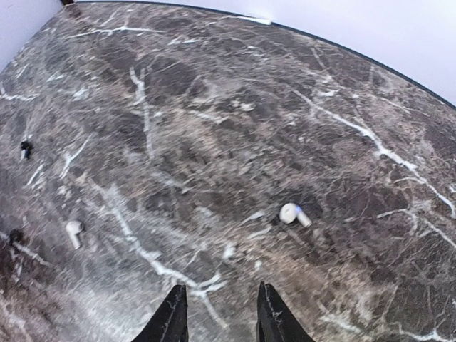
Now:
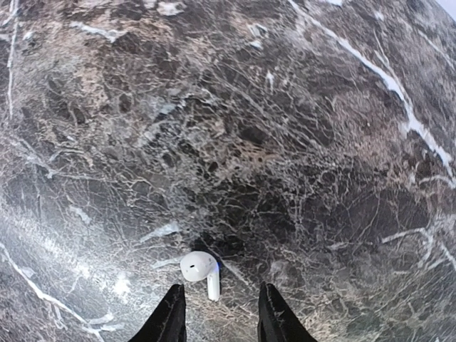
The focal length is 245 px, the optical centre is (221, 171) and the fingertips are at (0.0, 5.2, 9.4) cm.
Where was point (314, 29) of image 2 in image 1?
[319, 112]
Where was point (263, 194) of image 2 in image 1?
[304, 193]
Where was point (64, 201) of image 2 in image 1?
[193, 205]
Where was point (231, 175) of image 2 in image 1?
[288, 185]
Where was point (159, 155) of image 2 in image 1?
[251, 178]
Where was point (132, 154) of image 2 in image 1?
[237, 178]
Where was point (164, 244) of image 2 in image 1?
[255, 223]
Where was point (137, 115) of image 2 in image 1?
[238, 160]
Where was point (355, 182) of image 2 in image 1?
[352, 184]
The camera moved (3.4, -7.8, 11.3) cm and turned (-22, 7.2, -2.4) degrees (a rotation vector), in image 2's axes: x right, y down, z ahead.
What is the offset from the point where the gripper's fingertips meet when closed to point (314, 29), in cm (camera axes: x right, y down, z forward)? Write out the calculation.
Same point in image 1: (319, 112)
Lens distortion: too large to triangulate
Depth by eye ~ 12.4 cm
Right of the camera ~ 5.7 cm
Down from the camera ~ -8.6 cm
Offset = (right, down, depth) - fingertips = (5.7, -8.6, 12.4) - (0.0, 5.2, 9.4) = (5.7, -13.8, 3.0) cm
Would the fingertips close on that exact spot? no
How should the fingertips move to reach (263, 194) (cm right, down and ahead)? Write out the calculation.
Same point in image 1: (304, 193)
Lens distortion: small
Corrected for the turn = (304, 193) rotated by (22, -7.2, 2.4) degrees = (274, 100)
Disparity in y = 100 - 194 = -94 px
Pixels from centre = 100 - 171 = -71 px
Depth = (focal length * move down - pixels from centre * move ahead) / disparity = (245 * (-7.8) - (-71) * 11.3) / (-94) = (-1911 - (-802.3)) / (-94) = -1108.7 / (-94) = 11.8 cm
Right of the camera = (x - centre x) * depth / focal length = (263 - 221) * 11.8 / 245 = 2.0 cm
Down from the camera = (y - centre y) * depth / focal length = (194 - 171) * 11.8 / 245 = 1.1 cm
Offset = (right, down, depth) - fingertips = (2.0, 1.1, 11.8) - (0.0, 5.2, 9.4) = (2.0, -4.1, 2.4) cm
Would the fingertips close on that exact spot? no
